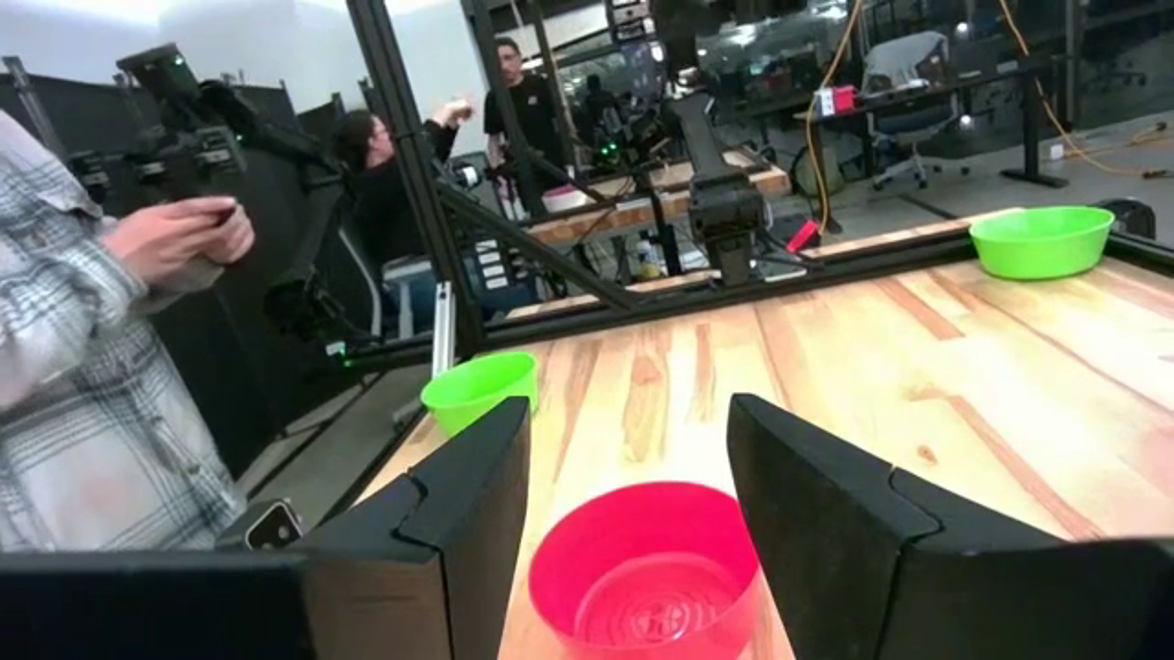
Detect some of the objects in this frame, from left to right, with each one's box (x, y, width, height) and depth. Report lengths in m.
1. green bowl: [420, 352, 117, 86], 0.620 m
2. pink bowl: [528, 482, 235, 178], 0.349 m
3. black desk: [811, 59, 257, 130], 4.487 m
4. gray office chair: [862, 31, 99, 160], 4.423 m
5. green bowl: [970, 207, 145, 73], 0.584 m

